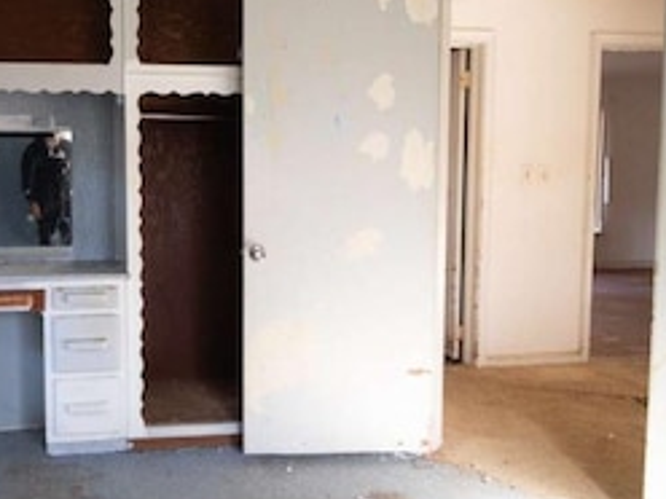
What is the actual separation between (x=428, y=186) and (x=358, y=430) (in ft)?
3.47

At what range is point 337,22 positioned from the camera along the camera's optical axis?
8.38 ft

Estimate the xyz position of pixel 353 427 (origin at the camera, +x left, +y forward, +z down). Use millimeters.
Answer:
(-27, 2781, 741)

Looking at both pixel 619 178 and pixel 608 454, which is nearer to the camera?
pixel 608 454

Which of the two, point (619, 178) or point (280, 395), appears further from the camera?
point (619, 178)

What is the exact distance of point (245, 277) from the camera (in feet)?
8.45

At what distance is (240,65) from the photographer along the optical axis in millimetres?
2607

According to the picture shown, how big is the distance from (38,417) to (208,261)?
1141 millimetres

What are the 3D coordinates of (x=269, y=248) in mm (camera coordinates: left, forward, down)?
(297, 2590, -11)

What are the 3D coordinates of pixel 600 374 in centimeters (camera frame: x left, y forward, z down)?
(-140, 421, 70)

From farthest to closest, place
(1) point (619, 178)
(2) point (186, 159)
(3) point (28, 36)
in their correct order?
(1) point (619, 178) > (2) point (186, 159) > (3) point (28, 36)

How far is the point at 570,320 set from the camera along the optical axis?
4383mm

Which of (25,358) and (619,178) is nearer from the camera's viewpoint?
(25,358)

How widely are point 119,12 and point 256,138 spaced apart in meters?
0.78

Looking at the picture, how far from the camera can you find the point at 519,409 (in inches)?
140

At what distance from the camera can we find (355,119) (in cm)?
263

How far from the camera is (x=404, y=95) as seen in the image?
2672 millimetres

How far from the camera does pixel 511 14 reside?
410 cm

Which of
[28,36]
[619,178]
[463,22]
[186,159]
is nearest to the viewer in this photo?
[28,36]

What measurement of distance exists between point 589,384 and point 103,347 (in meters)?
2.74

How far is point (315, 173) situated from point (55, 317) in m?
1.23

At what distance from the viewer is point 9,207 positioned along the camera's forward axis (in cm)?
262

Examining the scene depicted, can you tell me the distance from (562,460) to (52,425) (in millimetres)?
2137
